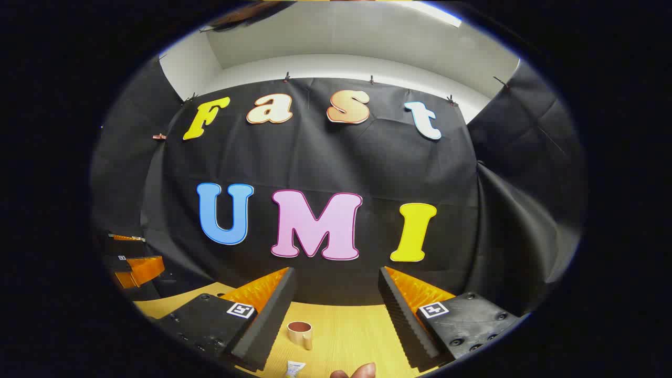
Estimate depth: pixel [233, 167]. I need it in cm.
About 66.8 centimeters from the camera.
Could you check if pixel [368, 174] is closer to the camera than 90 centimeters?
Yes
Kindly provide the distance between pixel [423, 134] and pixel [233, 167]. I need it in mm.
approx 944 millimeters
